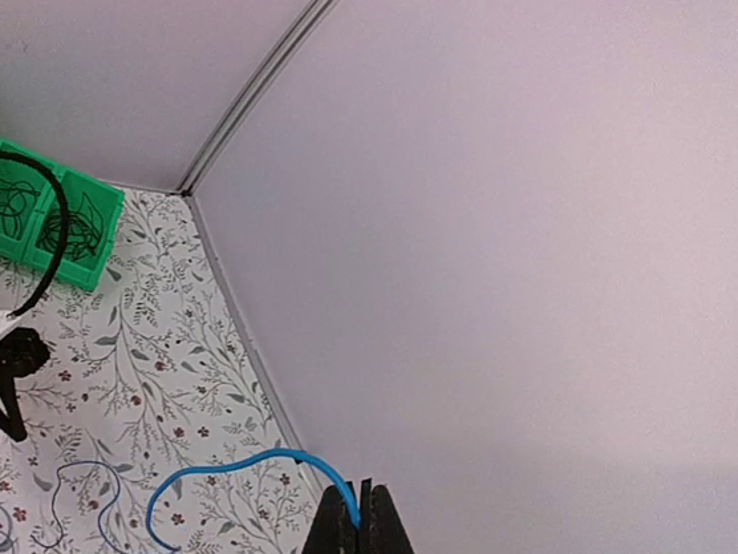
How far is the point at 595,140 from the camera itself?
0.470 m

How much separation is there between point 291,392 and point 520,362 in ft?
1.287

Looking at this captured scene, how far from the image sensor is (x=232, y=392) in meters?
0.680

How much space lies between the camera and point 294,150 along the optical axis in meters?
0.758

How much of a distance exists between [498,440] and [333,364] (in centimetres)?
27.8

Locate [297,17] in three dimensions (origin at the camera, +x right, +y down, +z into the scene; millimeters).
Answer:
(-128, -480, 738)

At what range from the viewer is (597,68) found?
463mm

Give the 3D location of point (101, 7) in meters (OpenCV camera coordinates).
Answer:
(-0.413, -0.420, 0.531)

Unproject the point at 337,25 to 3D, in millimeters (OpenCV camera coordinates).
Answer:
(-52, -442, 713)

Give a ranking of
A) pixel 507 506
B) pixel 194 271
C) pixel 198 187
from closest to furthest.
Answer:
pixel 507 506, pixel 194 271, pixel 198 187

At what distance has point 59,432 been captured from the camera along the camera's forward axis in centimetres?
43.8

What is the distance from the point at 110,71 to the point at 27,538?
709mm

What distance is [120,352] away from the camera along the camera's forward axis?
574 millimetres

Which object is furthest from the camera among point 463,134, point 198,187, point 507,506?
point 198,187

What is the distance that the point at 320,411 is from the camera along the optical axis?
0.699m

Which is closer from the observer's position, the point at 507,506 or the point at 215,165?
the point at 507,506

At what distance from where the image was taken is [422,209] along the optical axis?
60.7cm

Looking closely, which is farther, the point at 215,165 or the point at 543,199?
the point at 215,165

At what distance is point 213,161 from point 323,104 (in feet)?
1.031

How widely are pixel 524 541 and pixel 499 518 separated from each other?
4.7cm

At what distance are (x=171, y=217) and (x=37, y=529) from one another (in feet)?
2.066

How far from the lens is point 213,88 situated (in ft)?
2.562

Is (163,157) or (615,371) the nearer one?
(615,371)
